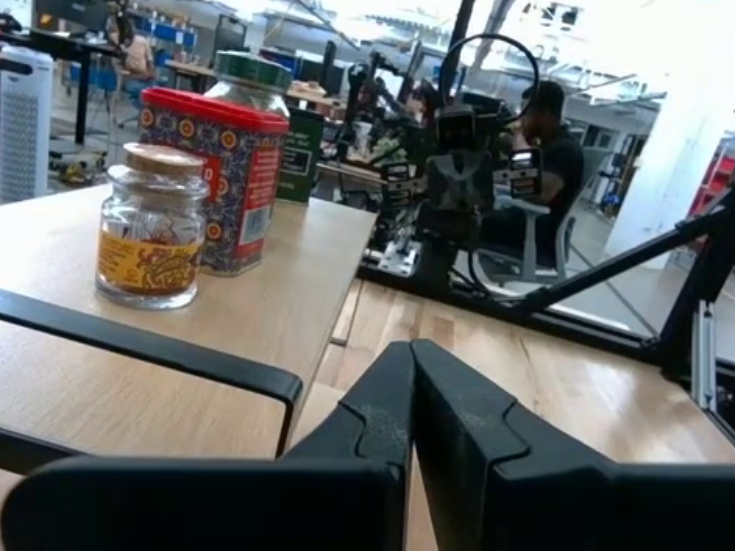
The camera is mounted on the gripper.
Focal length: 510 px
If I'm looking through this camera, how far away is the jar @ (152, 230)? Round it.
8 inches
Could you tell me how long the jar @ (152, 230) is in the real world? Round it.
3 inches
